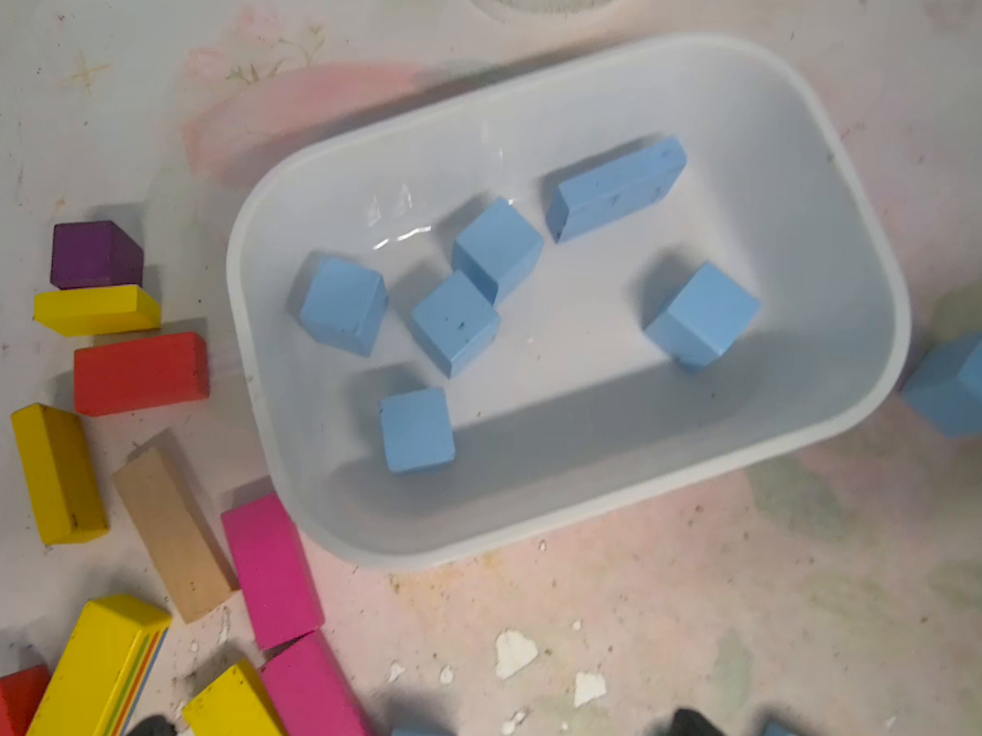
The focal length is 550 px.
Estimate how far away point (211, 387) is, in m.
0.276
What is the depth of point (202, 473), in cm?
26.9
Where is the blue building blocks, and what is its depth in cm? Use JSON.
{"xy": [975, 379], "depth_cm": 22.8}
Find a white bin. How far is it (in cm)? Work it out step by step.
Location: (873, 357)
Edge pixels: (249, 396), (864, 194)
Apparent span = √((864 - 249)² + (396 - 194)²) = 647 px
True span ≈ 25.3 cm
Distance from the camera = focal length × true span / apparent span = 550 × 25.3 / 647 = 21.5 cm
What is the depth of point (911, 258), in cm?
27.1
